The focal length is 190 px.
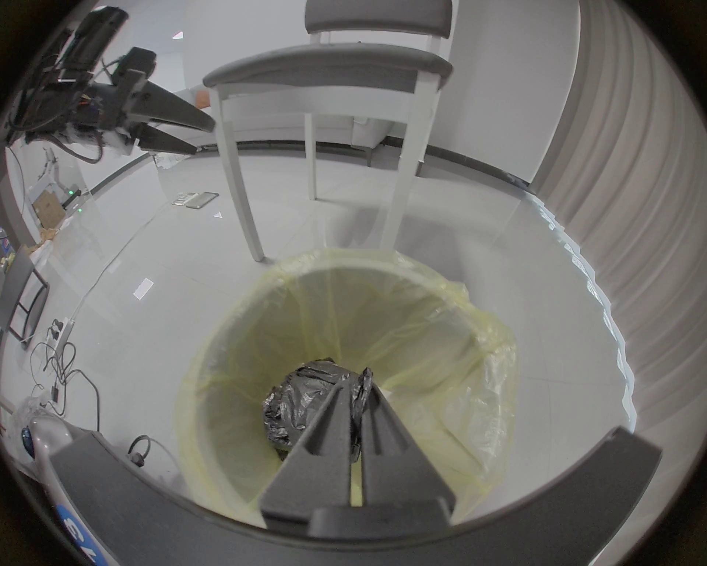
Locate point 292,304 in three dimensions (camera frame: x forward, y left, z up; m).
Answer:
(0.171, 0.057, -0.019)

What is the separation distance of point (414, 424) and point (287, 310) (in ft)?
0.627

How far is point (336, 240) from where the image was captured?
0.571 metres

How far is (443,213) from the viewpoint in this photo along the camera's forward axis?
0.751m

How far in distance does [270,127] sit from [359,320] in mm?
1354

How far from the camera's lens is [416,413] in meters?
0.188

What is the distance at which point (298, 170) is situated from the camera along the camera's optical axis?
928 millimetres

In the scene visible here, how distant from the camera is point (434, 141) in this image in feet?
4.367

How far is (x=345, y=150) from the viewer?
114.2cm

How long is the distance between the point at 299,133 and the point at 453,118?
4.041ft

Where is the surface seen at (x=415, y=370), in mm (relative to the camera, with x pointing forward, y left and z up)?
(195, -68, -95)

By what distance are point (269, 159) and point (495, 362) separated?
4.737ft

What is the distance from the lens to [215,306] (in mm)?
394

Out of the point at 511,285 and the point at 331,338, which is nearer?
the point at 331,338

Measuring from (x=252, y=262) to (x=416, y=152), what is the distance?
18.39 inches

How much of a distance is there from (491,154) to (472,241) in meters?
1.351

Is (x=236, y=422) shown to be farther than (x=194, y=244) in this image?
No

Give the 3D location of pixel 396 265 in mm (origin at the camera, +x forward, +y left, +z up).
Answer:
(180, -40, 17)

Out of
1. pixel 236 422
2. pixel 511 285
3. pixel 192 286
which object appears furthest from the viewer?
pixel 511 285

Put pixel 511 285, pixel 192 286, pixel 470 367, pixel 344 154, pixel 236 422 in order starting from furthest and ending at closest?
pixel 344 154 > pixel 511 285 > pixel 192 286 > pixel 470 367 > pixel 236 422

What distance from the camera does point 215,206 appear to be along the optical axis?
26.42 inches

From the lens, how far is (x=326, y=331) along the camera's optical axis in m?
0.209
